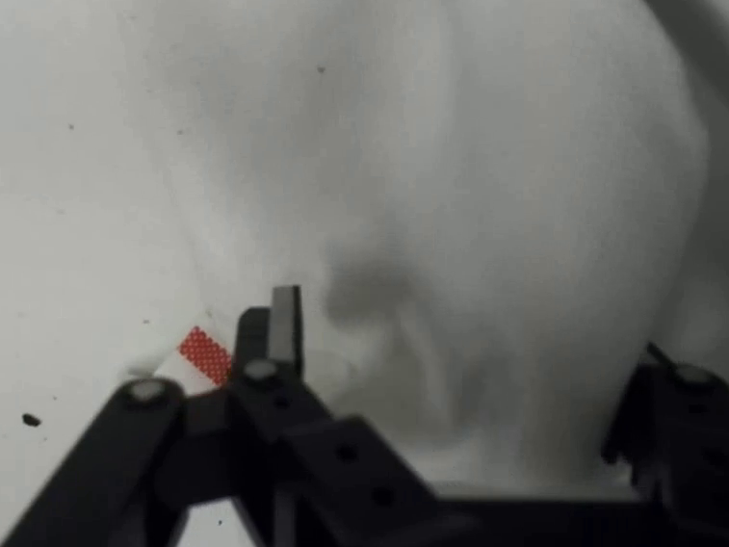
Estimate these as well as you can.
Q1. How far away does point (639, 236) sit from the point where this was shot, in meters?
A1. about 0.138 m

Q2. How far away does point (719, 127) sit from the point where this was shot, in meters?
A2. about 0.174 m

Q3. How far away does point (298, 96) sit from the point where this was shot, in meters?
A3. about 0.166 m

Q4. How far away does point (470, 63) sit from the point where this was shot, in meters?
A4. about 0.148 m

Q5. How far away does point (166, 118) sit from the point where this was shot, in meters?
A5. about 0.181 m

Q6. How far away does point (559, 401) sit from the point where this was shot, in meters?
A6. about 0.149 m

